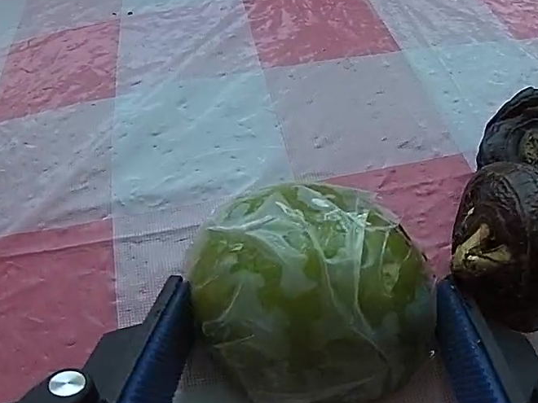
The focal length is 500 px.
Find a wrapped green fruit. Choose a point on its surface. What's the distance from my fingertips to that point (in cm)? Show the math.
Where the fingertips would meet: pixel (313, 294), depth ≈ 13.1 cm
Wrapped green fruit: pixel (312, 295), depth ≈ 9.7 cm
Forward = object depth − fingertip depth = 9.7 − 13.1 = -3.4 cm
Right of the fingertips ≈ 0.0 cm
Down from the fingertips ≈ -0.9 cm
Distance = √(forward² + right² + down²) = √((-3.4)² + 0.0² + (-0.9)²) = 3.5 cm
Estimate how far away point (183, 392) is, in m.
0.112
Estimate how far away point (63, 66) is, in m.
0.191
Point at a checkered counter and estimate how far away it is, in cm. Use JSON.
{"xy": [68, 31], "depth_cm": 20.7}
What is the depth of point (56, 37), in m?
0.204
